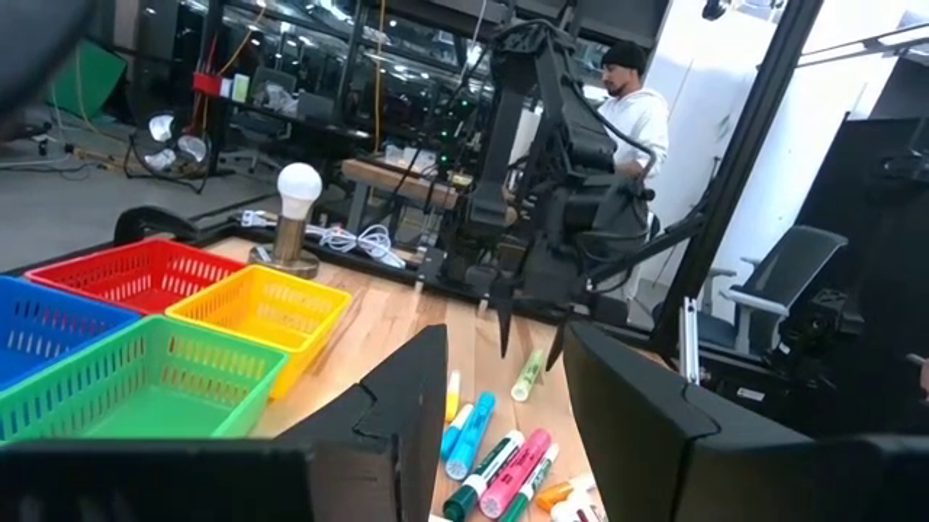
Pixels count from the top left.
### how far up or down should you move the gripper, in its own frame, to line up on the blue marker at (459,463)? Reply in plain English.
You'd move 21.4 cm down.

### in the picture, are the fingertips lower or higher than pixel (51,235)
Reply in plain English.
In the picture, the fingertips appear lower than pixel (51,235).

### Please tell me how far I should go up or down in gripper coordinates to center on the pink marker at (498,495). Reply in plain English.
It's 22.5 cm down in the gripper's frame.

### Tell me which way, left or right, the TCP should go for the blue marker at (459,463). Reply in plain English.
My answer: left.

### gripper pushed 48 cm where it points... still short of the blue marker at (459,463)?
Nope

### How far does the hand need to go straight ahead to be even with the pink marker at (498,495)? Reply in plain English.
17.3 cm ahead.

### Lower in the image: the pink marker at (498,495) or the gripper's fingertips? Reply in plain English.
The pink marker at (498,495) is lower in the image.

